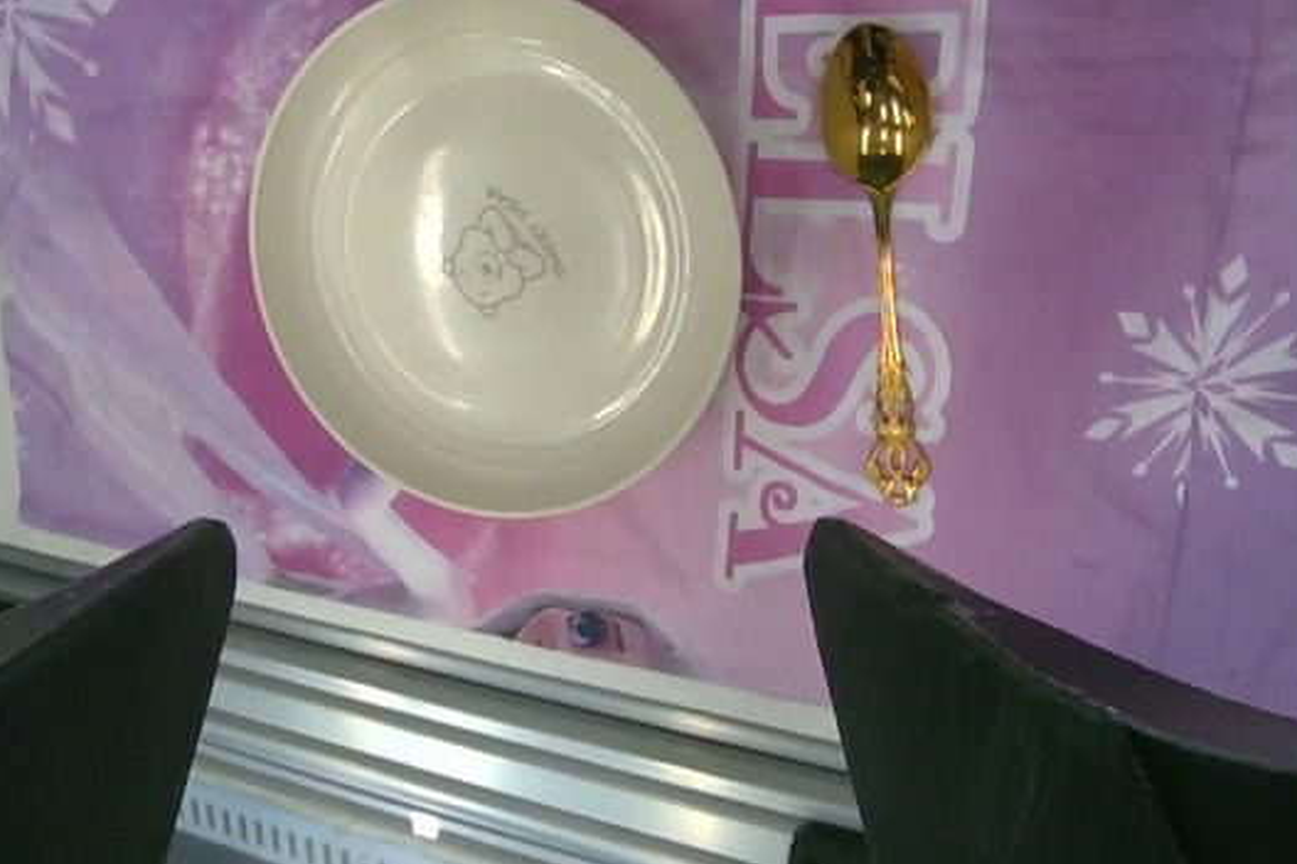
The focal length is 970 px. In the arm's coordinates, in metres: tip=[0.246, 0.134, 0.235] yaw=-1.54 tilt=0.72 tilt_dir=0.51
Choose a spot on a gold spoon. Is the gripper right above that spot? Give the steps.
Gold spoon: at (877, 94)
Where the gripper would land: (754, 317)
Error right in the image ≈ 0.037 m
Error up in the image ≈ 0.075 m
Image right, in the arm's axes = (cos(yaw), sin(yaw)) = (cos(-1.54), sin(-1.54)) = (0.031, -1.000)
Image up, in the arm's axes = (-sin(yaw), cos(yaw)) = (1.000, 0.031)
Move = error right × image right + error up × image up = 0.037 × (0.031, -1.000) + 0.075 × (1.000, 0.031) = (0.076, -0.035) m
Target = tip + move = (0.246, 0.134) + (0.076, -0.035) = (0.322, 0.099) m
Length of the move = √(0.076² + (-0.035)²) = 0.084 m
Lined up (within 0.02 m)? 0.084 ≥ 0.02, so no
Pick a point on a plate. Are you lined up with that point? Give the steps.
Plate: at (500, 267)
Where the gripper would land: (754, 317)
Error right in the image ≈ -0.099 m
Error up in the image ≈ 0.014 m
Image right, in the arm's axes = (cos(yaw), sin(yaw)) = (cos(-1.54), sin(-1.54)) = (0.031, -1.000)
Image up, in the arm's axes = (-sin(yaw), cos(yaw)) = (1.000, 0.031)
Move = error right × image right + error up × image up = -0.099 × (0.031, -1.000) + 0.014 × (1.000, 0.031) = (0.011, 0.099) m
Target = tip + move = (0.246, 0.134) + (0.011, 0.099) = (0.257, 0.233) m
Length of the move = √(0.011² + 0.099²) = 0.100 m
Lined up (within 0.02 m)? 0.100 ≥ 0.02, so no
